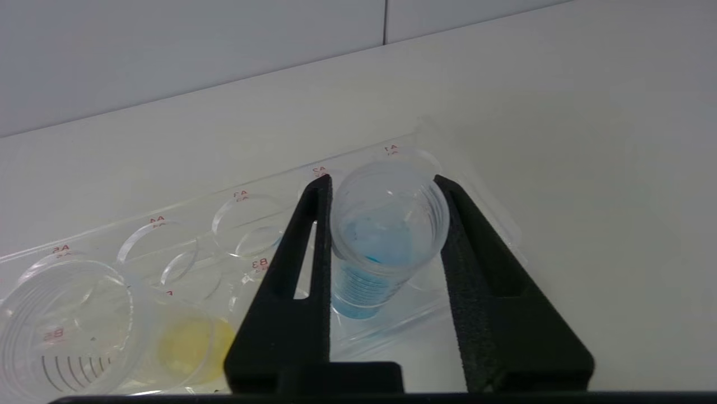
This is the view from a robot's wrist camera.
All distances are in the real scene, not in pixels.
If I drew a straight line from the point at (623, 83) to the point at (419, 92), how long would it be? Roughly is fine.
19 cm or so.
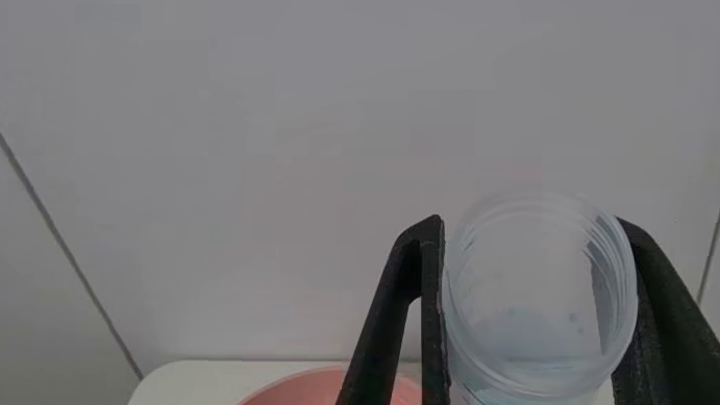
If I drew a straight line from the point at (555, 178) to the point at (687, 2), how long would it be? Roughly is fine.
11 cm or so.
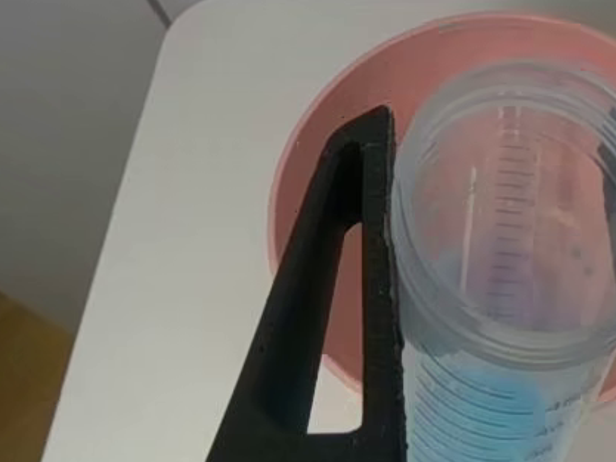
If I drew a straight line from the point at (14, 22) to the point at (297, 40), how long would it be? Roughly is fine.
18 cm or so.
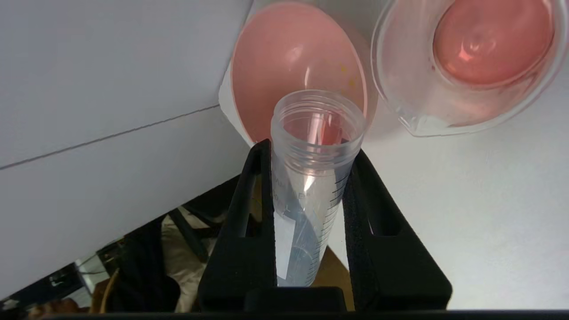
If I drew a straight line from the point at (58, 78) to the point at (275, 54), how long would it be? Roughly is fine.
20 cm or so.
